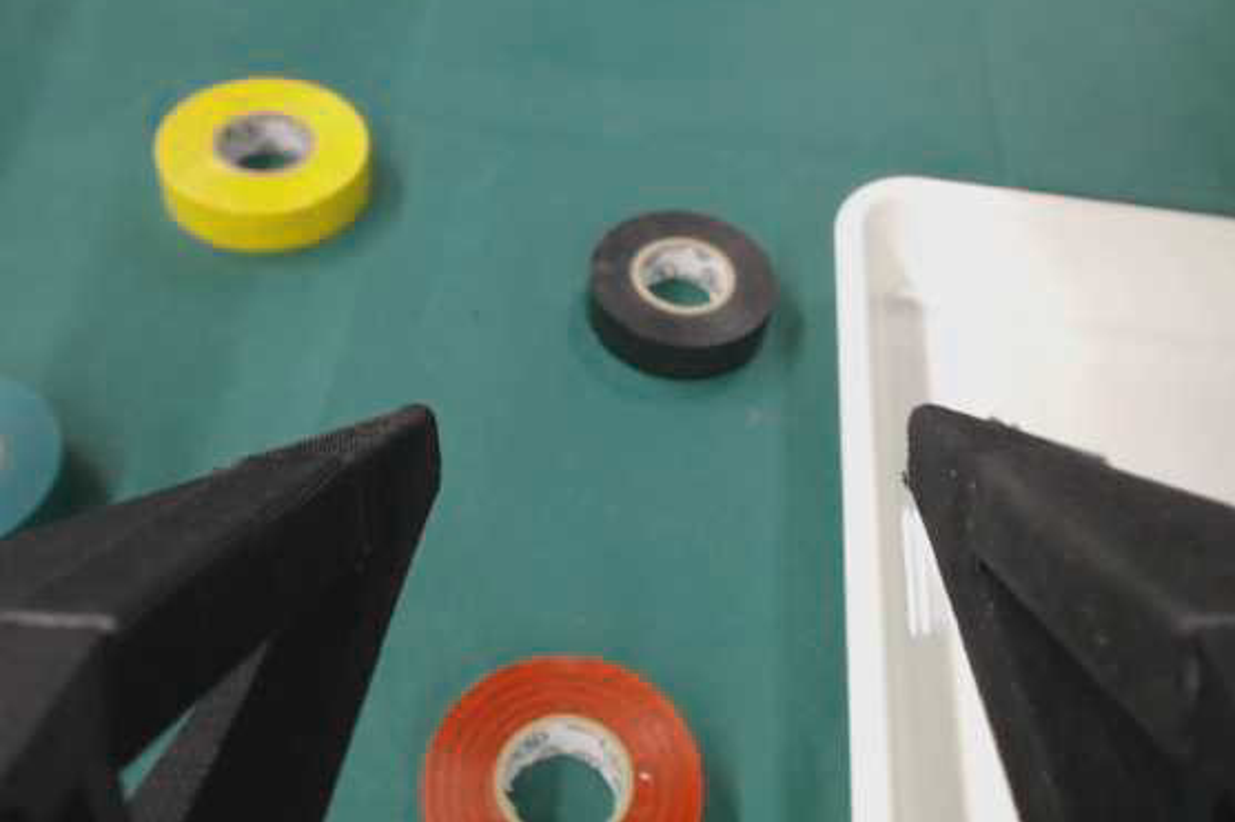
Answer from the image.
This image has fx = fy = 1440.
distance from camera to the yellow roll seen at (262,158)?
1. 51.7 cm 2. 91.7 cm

1.

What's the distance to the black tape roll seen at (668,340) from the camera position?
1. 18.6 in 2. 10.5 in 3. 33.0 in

1.

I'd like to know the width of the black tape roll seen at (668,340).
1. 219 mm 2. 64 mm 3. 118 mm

2.

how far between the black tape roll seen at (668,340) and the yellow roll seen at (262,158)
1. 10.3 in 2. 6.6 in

2.

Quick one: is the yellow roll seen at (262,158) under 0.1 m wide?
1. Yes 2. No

1.

